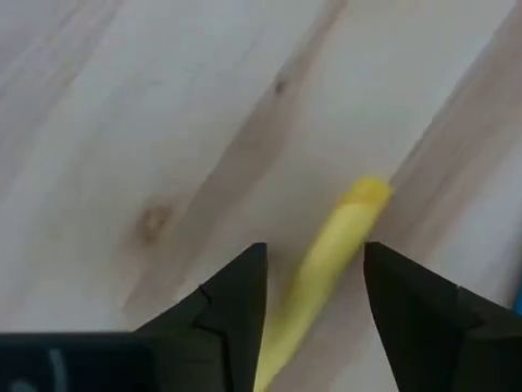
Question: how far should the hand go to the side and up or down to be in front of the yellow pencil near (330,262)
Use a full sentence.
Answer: In the wrist camera view, aligning the jaws with the yellow pencil near (330,262) takes a move of 0.4 cm right and 0.1 cm down.

